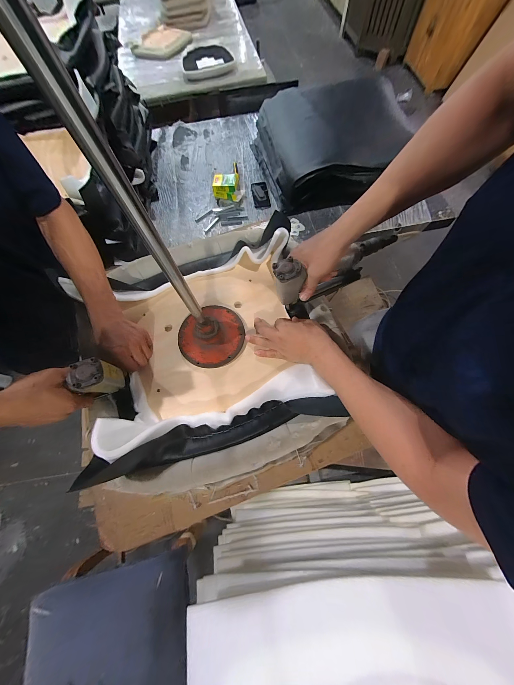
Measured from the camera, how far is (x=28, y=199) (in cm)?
41.5

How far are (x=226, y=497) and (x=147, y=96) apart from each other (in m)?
2.60

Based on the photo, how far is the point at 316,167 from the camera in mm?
902

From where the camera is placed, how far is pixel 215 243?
1.933ft

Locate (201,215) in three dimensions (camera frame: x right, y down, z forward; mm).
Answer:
(-269, -618, 1116)

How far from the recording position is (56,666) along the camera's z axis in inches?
23.64

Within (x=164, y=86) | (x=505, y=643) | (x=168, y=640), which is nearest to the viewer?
(x=505, y=643)

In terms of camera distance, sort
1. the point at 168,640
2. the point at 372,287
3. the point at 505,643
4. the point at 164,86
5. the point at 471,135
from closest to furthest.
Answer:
the point at 471,135 → the point at 505,643 → the point at 168,640 → the point at 372,287 → the point at 164,86

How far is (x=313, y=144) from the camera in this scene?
0.96 meters

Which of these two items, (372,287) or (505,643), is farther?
(372,287)

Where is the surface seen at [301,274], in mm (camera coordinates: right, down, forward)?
(82, -125, 417)

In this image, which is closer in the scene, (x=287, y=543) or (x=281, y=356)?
(x=281, y=356)

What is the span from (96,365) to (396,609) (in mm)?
680

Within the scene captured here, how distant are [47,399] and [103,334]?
0.459ft

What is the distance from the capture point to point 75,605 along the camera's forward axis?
2.139 feet

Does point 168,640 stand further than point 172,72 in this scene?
No

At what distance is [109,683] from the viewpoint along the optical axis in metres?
0.59

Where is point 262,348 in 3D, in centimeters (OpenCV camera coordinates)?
(1.2, 1.4, 49.1)

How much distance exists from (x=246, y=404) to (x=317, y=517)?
67.7cm

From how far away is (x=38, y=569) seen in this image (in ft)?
4.11

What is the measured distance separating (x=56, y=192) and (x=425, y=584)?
3.409 ft

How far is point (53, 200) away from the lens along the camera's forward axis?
0.45m

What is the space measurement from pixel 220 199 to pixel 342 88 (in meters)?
0.75
